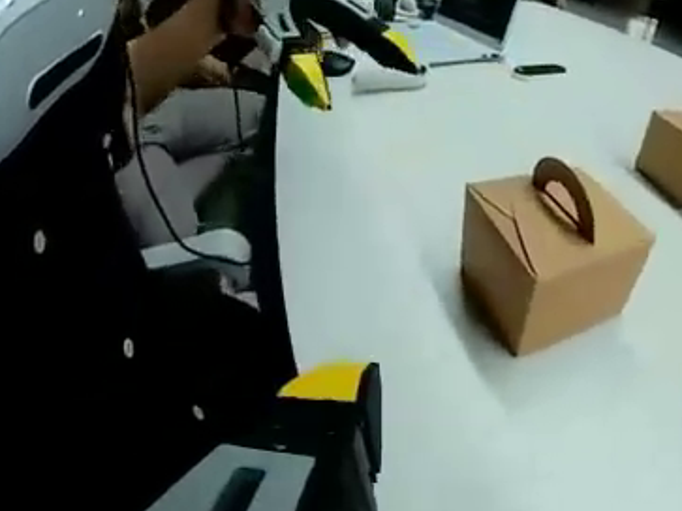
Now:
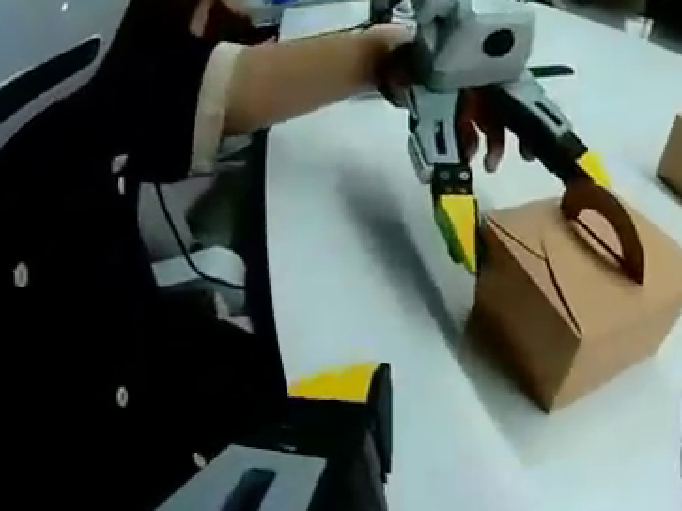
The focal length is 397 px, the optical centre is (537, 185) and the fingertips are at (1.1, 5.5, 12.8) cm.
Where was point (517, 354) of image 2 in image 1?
[490, 303]
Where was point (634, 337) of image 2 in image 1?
[589, 294]
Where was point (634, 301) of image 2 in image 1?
[584, 255]
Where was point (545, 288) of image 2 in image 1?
[511, 241]
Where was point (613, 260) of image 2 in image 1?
[571, 223]
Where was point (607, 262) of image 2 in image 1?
[567, 225]
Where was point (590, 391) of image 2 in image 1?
[557, 343]
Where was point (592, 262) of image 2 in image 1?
[556, 227]
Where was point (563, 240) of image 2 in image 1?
[533, 209]
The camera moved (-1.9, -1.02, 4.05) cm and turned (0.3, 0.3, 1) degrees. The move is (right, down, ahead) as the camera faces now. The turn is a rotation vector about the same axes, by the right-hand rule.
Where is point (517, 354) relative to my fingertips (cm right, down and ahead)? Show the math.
In image 1: (490, 303)
Lens distortion: too large to triangulate
Depth ≈ 22.0 cm
Right of the camera ≈ -1.2 cm
Down from the camera ≈ 10.0 cm
From the fingertips = (right, down, depth) − fingertips = (-1.2, 10.0, 22.0) − (1.1, 5.5, 12.8) = (-2.3, 4.5, 9.2) cm
Between the fingers? no
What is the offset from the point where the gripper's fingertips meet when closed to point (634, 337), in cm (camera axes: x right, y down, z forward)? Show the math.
In image 1: (589, 294)
Lens distortion: too large to triangulate
Depth ≈ 19.8 cm
Right of the camera ≈ 5.2 cm
Down from the camera ≈ 8.2 cm
From the fingertips = (right, down, depth) − fingertips = (5.2, 8.2, 19.8) − (1.1, 5.5, 12.8) = (4.1, 2.7, 7.0) cm
Between the fingers? no
